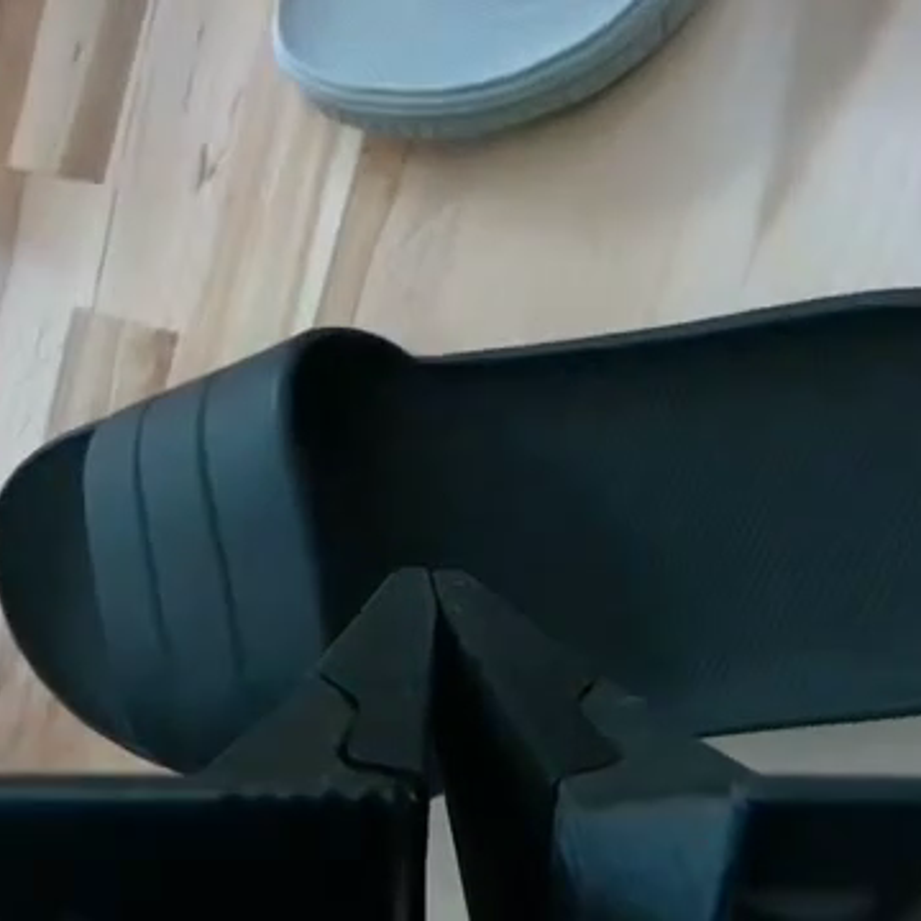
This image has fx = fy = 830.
Project the fingertip-to-light grey ribbed rubber slide near (420,67) vector onto the approach axis: how long is it?
~116 millimeters.
What vertical correction in the tool frame aligns the tool tip with the light grey ribbed rubber slide near (420,67)?
77 millimeters up.
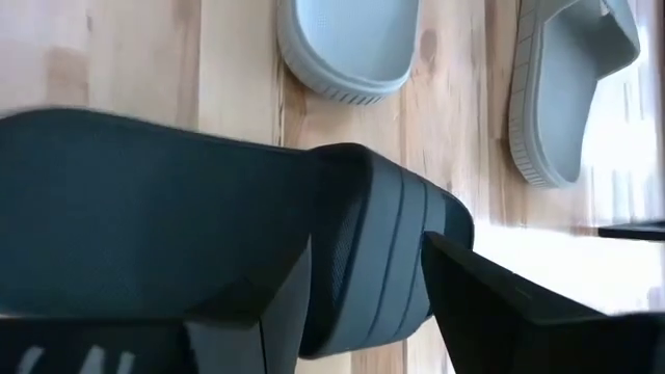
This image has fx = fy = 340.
Project the fingertip-to-light grey ribbed rubber slide near (347,37) vector onto the approach axis: how long is it?
~112 millimeters.
What vertical correction in the tool frame aligns the tool tip with the light grey ribbed rubber slide near (347,37)?
69 millimeters up.
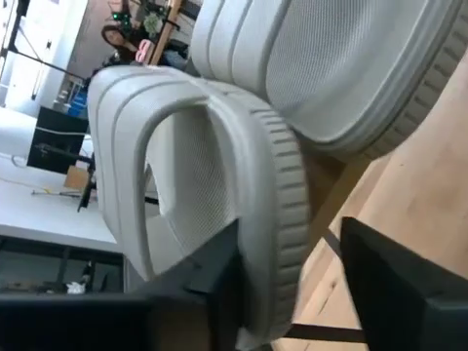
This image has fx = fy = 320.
What vertical correction in the tool frame aligns the tool tip with the light grey ribbed rubber slide near (245,166)?
33 millimeters up.
